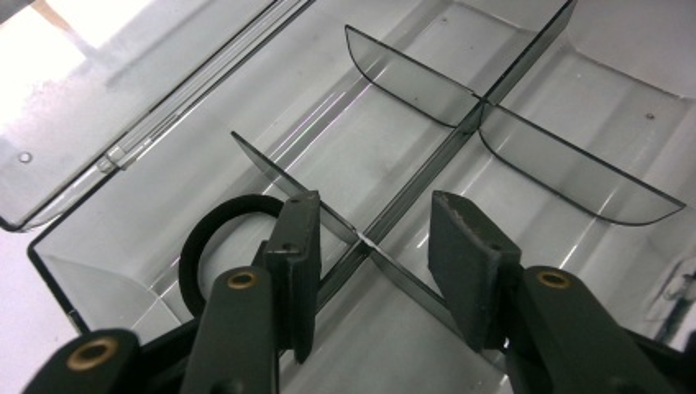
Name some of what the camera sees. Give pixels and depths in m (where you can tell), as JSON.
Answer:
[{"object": "black ring", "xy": [201, 238]}, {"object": "dividers", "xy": [411, 77], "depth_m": 0.130}]

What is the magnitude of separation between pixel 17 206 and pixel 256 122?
0.113 metres

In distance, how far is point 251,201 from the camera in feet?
0.428

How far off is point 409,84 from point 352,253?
0.069 metres

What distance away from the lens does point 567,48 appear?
14.6 centimetres

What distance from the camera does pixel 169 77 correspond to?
0.576ft

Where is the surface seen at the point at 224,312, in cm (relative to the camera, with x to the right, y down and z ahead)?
(-1.9, 1.8, 5.5)

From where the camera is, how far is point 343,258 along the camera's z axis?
0.338 feet

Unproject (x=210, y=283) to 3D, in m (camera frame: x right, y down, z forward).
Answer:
(-0.048, 0.030, 0.125)

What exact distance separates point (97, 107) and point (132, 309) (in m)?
0.109

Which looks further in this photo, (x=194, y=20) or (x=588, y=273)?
(x=194, y=20)

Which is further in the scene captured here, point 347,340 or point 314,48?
point 314,48

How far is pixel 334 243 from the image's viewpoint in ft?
0.408

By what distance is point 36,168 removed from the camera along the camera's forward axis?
164mm

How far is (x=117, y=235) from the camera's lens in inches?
5.58

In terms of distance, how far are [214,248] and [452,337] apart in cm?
8.7

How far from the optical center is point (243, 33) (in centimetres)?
18.0

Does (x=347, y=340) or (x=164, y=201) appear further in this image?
(x=164, y=201)
